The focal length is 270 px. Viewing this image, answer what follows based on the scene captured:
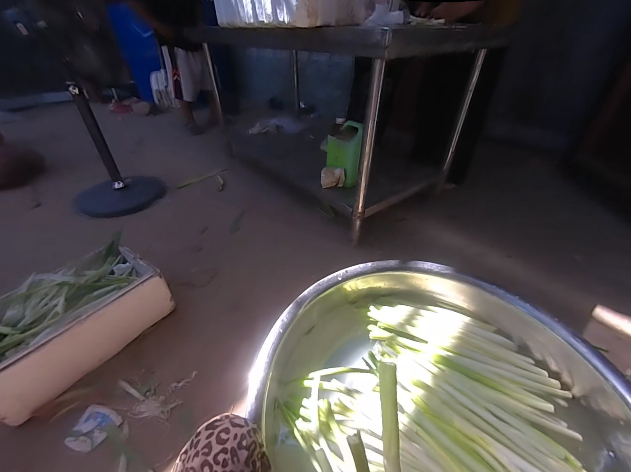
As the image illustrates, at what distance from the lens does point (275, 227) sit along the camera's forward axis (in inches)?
57.90

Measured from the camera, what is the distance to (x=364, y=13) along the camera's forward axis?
0.902m

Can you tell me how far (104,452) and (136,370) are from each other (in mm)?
191

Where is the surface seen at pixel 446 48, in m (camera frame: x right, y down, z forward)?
(0.414, -0.593, 0.866)

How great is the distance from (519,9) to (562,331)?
1273 millimetres

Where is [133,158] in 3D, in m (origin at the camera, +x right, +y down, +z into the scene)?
(-1.495, -0.639, 2.250)

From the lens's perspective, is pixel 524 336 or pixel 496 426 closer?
pixel 496 426

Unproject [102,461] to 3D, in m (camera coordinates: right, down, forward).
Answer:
(-0.495, 0.524, 0.637)

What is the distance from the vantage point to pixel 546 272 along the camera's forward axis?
3.688 feet

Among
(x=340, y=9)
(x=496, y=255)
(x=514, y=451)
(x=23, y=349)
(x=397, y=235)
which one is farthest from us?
(x=397, y=235)

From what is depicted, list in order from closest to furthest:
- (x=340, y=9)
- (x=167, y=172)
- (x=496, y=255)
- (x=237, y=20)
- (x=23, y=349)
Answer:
1. (x=23, y=349)
2. (x=340, y=9)
3. (x=237, y=20)
4. (x=496, y=255)
5. (x=167, y=172)

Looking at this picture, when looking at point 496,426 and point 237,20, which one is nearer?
point 496,426

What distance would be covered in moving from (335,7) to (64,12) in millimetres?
1284

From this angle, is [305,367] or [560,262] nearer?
[305,367]

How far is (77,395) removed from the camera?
2.461 ft

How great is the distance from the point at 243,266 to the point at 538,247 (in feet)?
4.104

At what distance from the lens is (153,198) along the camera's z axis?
1752 mm

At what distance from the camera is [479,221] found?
1283mm

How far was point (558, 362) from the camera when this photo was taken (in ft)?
2.315

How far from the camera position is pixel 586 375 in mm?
671

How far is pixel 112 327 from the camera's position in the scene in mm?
823

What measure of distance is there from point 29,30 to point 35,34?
23mm

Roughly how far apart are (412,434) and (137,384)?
727 mm
